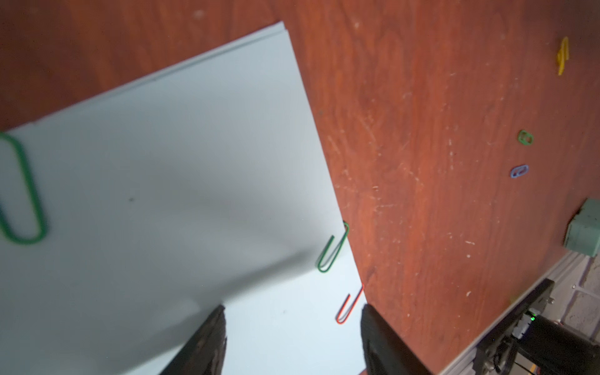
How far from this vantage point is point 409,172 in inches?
4.83

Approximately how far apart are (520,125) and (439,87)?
11.0 centimetres

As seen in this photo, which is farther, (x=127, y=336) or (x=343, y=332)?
(x=343, y=332)

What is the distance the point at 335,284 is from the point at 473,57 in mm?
144

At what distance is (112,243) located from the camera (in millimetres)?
68

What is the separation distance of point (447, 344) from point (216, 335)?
272 millimetres

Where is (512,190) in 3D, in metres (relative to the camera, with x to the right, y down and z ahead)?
(0.200, -0.002, 0.194)

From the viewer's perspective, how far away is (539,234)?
265 mm

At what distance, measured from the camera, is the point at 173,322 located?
0.277 feet

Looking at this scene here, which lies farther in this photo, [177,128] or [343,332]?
[343,332]

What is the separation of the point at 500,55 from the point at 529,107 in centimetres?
6.7

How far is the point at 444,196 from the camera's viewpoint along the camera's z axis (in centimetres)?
14.6

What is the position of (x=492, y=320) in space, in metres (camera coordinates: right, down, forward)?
(0.262, 0.158, 0.279)

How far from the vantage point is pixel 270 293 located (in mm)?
102

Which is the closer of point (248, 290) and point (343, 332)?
point (248, 290)

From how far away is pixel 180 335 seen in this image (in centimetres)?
8.7

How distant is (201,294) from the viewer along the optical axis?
0.283 feet

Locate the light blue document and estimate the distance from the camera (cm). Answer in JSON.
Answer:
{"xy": [162, 195], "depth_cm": 7.0}
